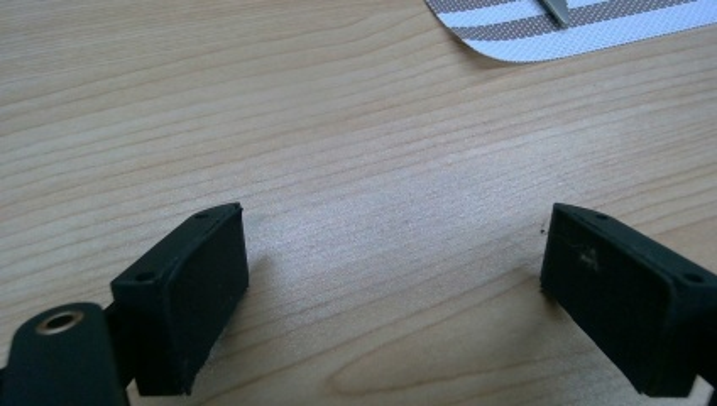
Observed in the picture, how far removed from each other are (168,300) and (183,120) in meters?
0.088

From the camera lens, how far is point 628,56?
0.144m

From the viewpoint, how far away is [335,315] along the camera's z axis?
0.324ft

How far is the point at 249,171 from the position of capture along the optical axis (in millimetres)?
120

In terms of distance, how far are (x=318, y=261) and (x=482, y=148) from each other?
0.066m

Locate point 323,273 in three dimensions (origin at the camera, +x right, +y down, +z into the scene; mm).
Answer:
(-10, 20, 104)

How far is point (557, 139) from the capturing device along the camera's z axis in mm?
125

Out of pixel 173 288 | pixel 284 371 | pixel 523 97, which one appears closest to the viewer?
pixel 173 288

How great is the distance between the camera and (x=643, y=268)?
62 millimetres

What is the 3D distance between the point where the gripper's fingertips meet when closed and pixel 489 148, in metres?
0.045

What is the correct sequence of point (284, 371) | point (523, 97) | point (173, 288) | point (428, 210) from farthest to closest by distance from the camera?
point (523, 97) > point (428, 210) > point (284, 371) > point (173, 288)

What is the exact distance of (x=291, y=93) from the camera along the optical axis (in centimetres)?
13.5

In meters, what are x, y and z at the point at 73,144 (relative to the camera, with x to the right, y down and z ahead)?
(-0.098, -0.020, 0.125)

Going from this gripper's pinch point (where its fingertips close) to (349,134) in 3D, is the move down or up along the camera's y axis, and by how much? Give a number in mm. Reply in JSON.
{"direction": "up", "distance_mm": 31}

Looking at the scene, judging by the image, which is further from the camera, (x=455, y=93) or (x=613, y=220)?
(x=455, y=93)

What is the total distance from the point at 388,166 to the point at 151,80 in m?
0.097

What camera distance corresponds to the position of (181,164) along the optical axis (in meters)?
0.121

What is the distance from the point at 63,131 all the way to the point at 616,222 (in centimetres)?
16.8

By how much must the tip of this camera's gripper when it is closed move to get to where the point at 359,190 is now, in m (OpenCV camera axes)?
(-0.009, -0.012, 0.003)

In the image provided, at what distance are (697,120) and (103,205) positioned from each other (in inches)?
7.97

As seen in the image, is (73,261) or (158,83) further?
(158,83)

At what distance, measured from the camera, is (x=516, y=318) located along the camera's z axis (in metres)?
0.098

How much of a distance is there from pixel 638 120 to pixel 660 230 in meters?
0.043

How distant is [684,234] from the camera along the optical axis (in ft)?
0.358

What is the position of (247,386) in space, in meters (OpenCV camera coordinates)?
(-0.028, 0.045, 0.091)

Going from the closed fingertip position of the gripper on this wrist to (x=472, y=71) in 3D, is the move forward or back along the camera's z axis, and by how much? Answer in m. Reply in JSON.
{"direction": "forward", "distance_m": 0.027}

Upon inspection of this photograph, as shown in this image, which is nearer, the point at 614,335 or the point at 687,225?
the point at 614,335
